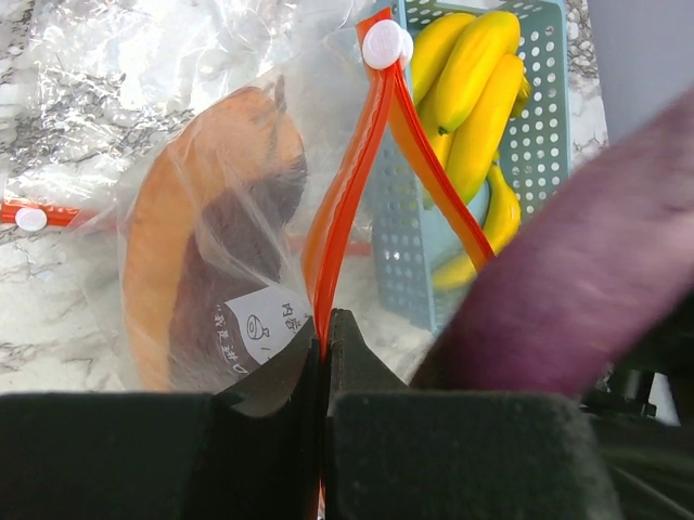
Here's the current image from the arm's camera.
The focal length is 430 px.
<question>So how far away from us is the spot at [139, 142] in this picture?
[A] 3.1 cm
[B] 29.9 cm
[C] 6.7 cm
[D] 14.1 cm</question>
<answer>[B] 29.9 cm</answer>
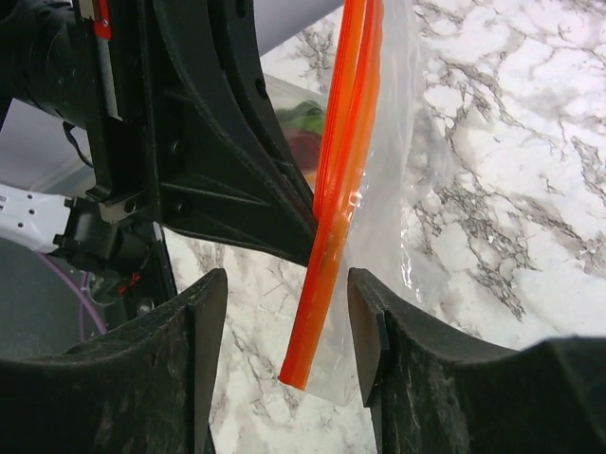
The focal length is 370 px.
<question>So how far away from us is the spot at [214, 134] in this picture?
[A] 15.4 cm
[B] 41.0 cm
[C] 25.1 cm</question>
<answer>[A] 15.4 cm</answer>
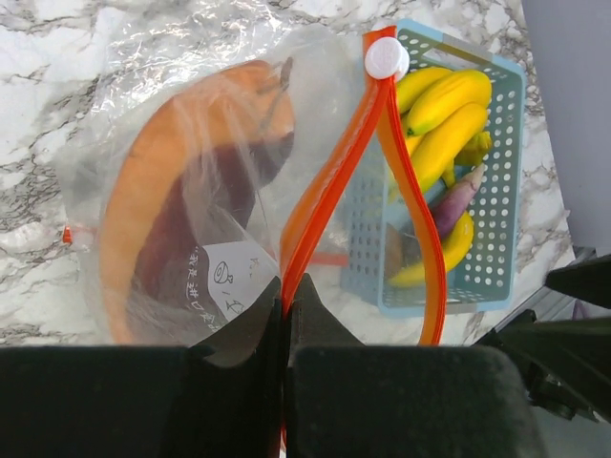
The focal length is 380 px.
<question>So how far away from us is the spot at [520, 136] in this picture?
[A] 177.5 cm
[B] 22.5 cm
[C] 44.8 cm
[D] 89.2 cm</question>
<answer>[C] 44.8 cm</answer>
